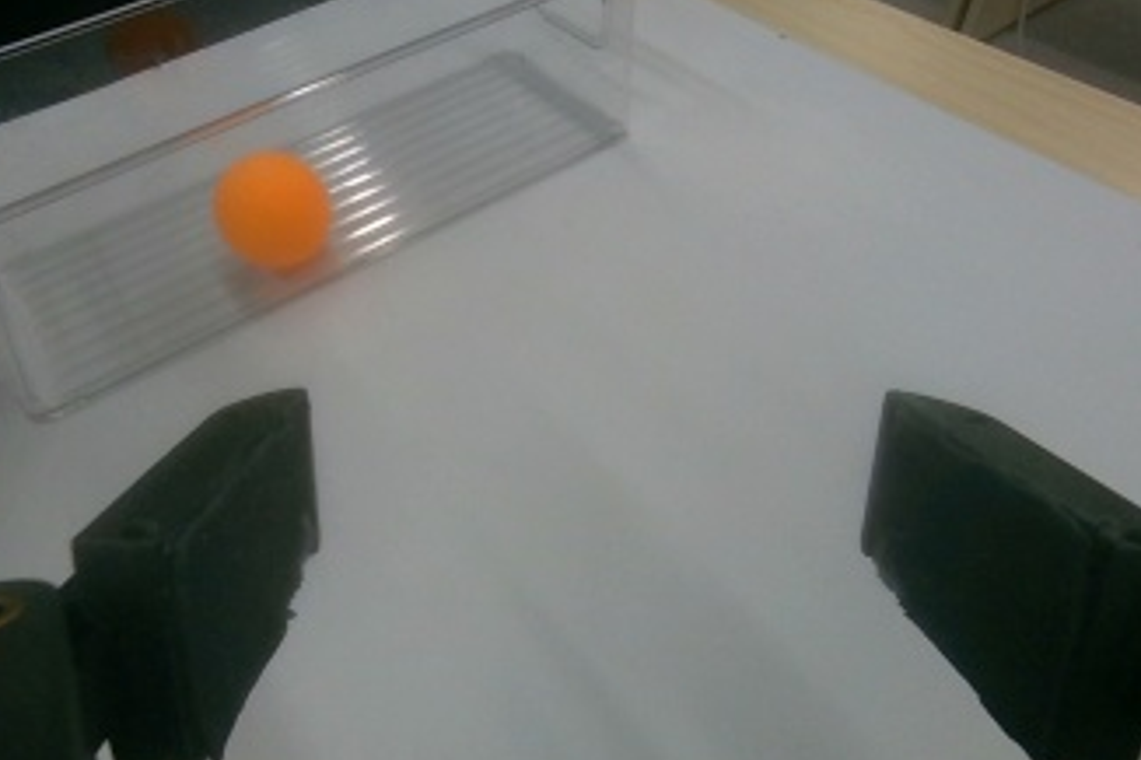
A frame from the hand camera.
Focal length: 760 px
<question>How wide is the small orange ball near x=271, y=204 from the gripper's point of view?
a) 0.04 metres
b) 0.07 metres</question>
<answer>a)</answer>
